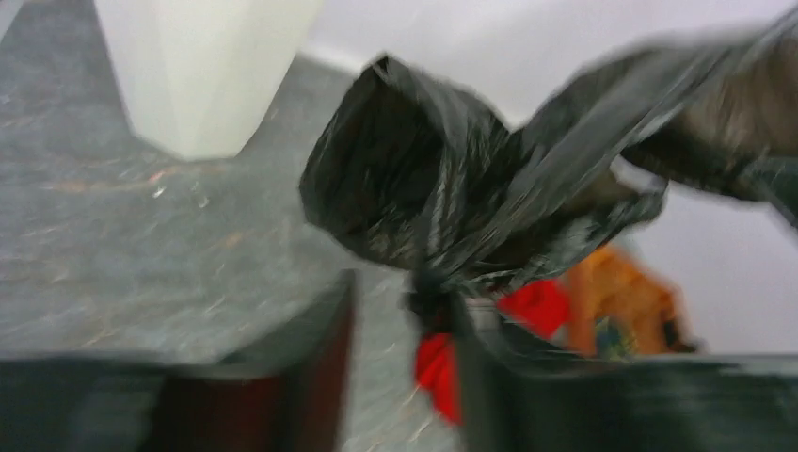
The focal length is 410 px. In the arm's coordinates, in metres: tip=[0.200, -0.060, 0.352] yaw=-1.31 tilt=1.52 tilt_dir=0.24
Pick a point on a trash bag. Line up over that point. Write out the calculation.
Trash bag: at (477, 204)
Spot straight below the gripper: (400, 277)
Error right in the image: about 0.012 m
Error up in the image: about 0.014 m
Image right, in the arm's axes = (cos(yaw), sin(yaw)) = (cos(-1.31), sin(-1.31)) = (0.258, -0.966)
Image up, in the arm's axes = (-sin(yaw), cos(yaw)) = (0.966, 0.258)
Move = error right * image right + error up * image up = 0.012 * (0.258, -0.966) + 0.014 * (0.966, 0.258) = (0.017, -0.008) m
New position = tip + move = (0.200, -0.060) + (0.017, -0.008) = (0.217, -0.068) m
Distance to move = sqrt(0.017^2 + (-0.008)^2) = 0.019 m
Lined up before moving (within 0.02 m)? 0.019 < 0.02, so yes
